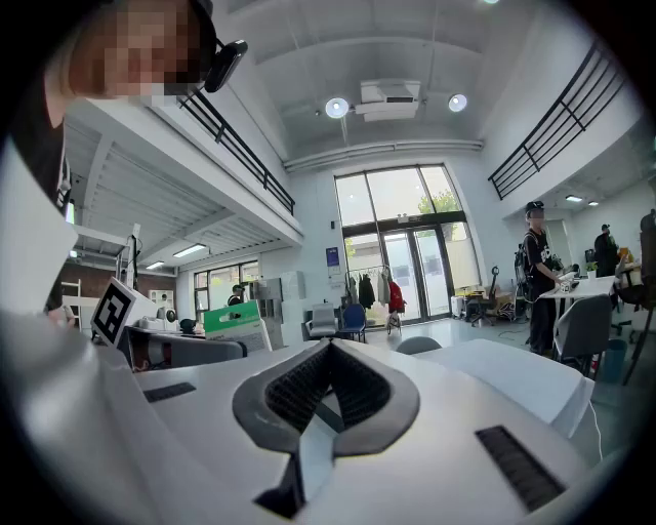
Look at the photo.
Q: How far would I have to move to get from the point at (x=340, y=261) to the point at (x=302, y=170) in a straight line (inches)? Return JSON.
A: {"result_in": 121}
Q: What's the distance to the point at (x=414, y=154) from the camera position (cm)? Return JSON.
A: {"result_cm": 374}
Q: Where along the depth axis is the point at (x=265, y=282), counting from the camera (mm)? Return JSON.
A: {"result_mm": 3545}
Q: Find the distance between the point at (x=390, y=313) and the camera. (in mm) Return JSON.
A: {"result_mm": 3195}
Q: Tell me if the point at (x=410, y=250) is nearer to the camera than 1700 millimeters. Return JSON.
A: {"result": false}
